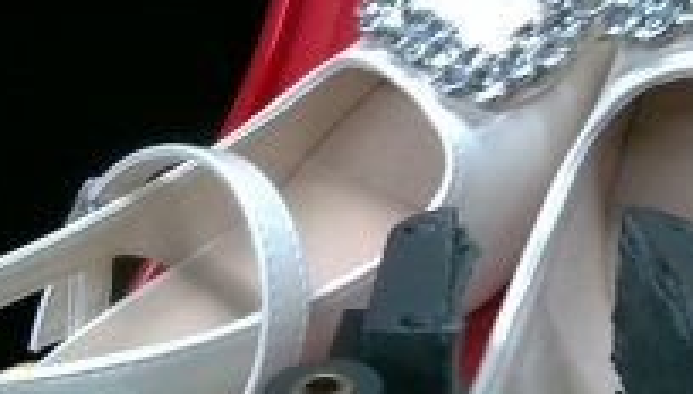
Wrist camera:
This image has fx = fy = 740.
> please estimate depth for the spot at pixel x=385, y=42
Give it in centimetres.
Maybe 16.8cm.
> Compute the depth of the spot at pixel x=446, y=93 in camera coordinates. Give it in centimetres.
Around 15.3cm.
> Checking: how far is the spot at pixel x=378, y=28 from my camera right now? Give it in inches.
The camera is 6.7in from the spot at pixel x=378, y=28.
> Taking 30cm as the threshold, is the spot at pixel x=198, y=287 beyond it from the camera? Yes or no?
no
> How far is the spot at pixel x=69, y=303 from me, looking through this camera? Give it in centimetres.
About 19.1cm.
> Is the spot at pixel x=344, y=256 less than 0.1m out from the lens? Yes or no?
no
